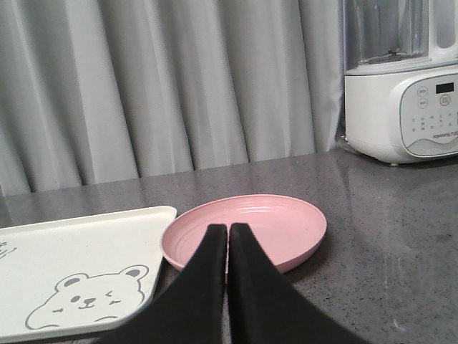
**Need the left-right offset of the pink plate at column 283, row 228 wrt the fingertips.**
It comes to 7.2 cm right.

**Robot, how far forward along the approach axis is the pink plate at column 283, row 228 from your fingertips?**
28.7 cm ahead.

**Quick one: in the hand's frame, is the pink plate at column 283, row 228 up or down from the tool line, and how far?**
Move 17.1 cm down.

